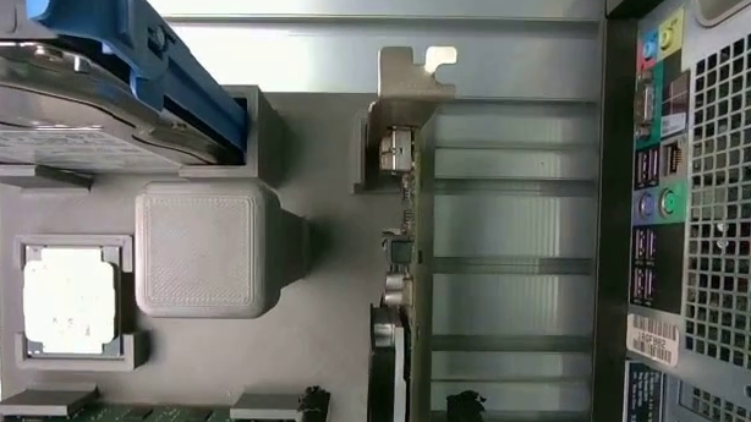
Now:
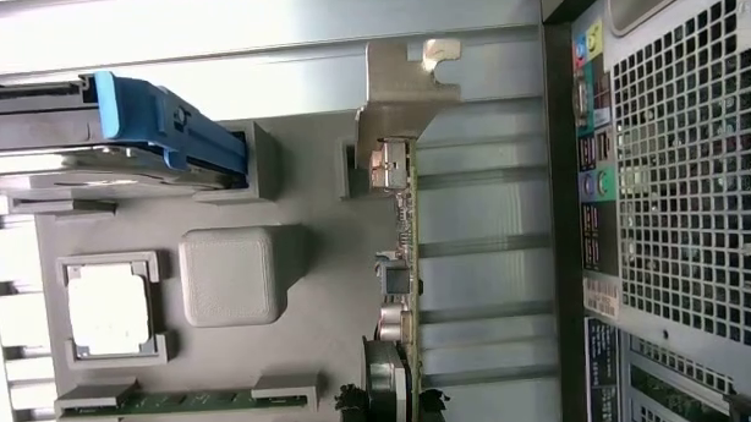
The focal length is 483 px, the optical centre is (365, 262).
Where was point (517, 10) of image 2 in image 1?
[577, 2]
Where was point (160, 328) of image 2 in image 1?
[130, 327]
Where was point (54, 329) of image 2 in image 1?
[4, 319]
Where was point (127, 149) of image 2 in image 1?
[75, 58]
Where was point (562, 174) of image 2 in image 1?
[613, 191]
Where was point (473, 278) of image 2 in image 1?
[499, 303]
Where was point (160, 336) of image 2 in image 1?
[128, 337]
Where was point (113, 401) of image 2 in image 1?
[63, 411]
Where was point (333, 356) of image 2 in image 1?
[330, 376]
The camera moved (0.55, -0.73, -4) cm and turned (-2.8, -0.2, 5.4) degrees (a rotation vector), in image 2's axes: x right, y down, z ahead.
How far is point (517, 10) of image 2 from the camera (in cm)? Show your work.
Same point in image 1: (577, 2)
Lens distortion: small
With the camera's turn undone = (577, 2) rotated by (2.8, 0.2, -5.4) degrees = (558, -49)
Disparity in y = -49 - 10 = -59 px
Pixels from centre = -49 - 262 = -311 px
Depth = (focal length * move down - pixels from centre * move ahead) / disparity = (483 * (-0.73) - (-311) * (-4)) / (-59) = (-352.59 - 1244) / (-59) = -1596.59 / (-59) = 27.1 cm
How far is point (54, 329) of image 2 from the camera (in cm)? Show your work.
Same point in image 1: (4, 319)
Lens distortion: small
With the camera's turn undone = (4, 319) rotated by (2.8, 0.2, -5.4) degrees = (15, 328)
Disparity in x = 15 - 54 = -39 px
Pixels from centre = 15 - 365 = -350 px
Depth = (focal length * move right - pixels from centre * move ahead) / disparity = (483 * 0.55 - (-350) * (-4)) / (-39) = (265.65 - 1400) / (-39) = -1134.35 / (-39) = 29.1 cm
